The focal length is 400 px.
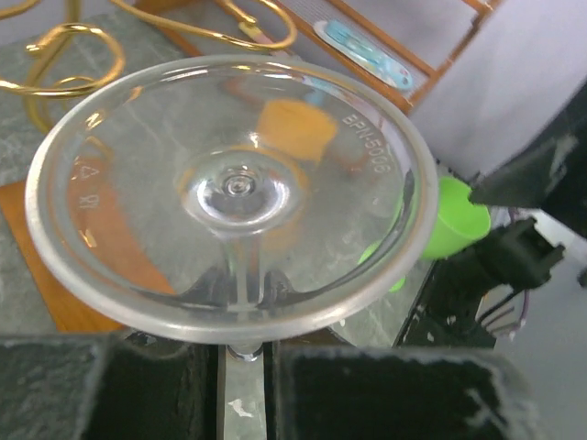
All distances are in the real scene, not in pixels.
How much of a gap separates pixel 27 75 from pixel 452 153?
761 mm

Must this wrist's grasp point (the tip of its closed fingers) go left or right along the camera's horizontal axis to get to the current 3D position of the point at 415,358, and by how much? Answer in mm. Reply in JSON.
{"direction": "right", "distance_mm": 26}

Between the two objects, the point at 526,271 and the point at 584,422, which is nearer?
the point at 526,271

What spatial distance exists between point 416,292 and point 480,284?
0.089 m

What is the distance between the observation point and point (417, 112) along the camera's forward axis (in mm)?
809

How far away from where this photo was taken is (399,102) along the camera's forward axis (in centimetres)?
55.8

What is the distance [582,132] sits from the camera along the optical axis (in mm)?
234

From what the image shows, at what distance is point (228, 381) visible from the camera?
0.066 metres

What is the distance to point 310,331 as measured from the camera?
0.082 meters

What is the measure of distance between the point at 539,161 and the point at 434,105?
0.601 meters

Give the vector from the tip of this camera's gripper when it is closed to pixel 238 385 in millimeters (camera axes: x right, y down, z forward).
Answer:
(10, 1, -103)

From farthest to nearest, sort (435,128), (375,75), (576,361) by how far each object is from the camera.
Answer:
1. (435,128)
2. (576,361)
3. (375,75)

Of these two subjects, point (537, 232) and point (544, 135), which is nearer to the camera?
point (544, 135)

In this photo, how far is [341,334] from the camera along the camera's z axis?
1.665ft

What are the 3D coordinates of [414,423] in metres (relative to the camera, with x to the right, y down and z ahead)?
(0.009, 0.016, 0.031)

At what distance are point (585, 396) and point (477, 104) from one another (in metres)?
0.499

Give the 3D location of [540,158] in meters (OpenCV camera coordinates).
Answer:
(0.137, -0.034, 0.228)

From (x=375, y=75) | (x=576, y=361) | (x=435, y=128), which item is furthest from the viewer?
(x=435, y=128)

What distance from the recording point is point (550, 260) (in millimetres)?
512

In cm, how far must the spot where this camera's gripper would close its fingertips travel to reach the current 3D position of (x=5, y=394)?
11.9

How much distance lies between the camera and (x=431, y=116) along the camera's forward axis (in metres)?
0.801

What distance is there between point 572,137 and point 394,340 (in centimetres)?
36.5

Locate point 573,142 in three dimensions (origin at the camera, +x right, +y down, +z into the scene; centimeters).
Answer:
(16.0, -4.4, 23.6)

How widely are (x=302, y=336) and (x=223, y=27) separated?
2.617 feet

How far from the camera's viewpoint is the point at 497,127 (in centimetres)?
75.3

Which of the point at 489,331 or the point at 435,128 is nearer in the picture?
the point at 489,331

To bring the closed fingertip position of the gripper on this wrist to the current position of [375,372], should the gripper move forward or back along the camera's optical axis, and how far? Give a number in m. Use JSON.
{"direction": "back", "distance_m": 0.115}
